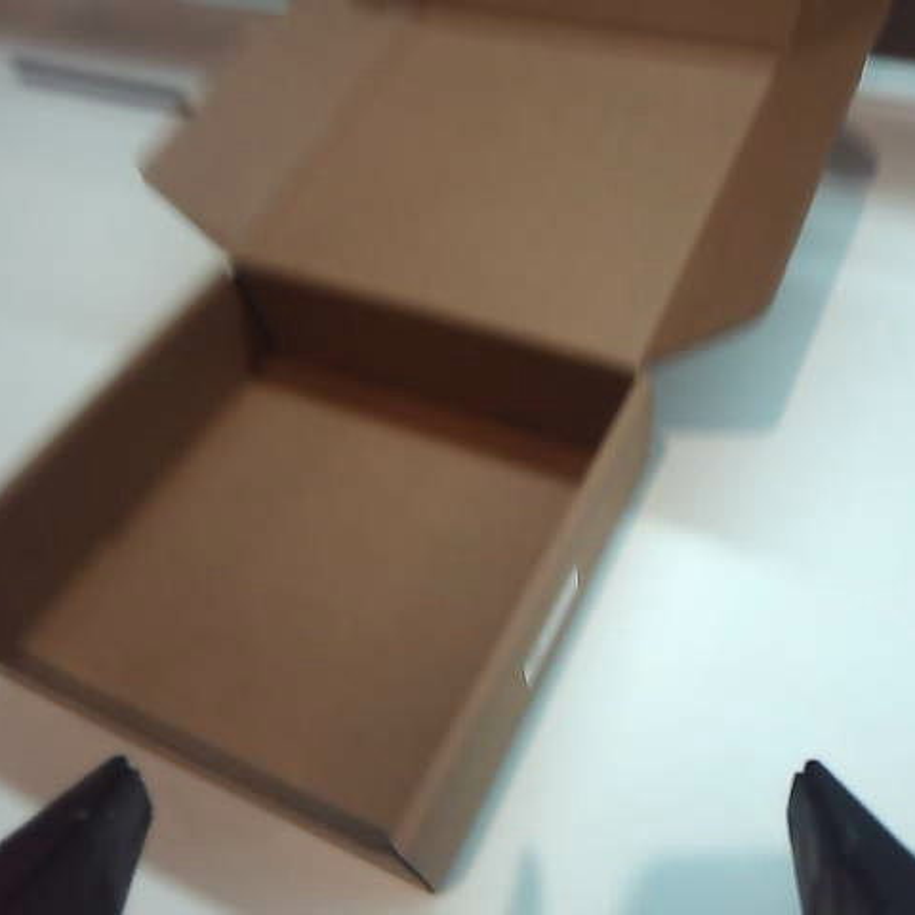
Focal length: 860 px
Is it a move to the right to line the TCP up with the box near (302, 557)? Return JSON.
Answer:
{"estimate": false}
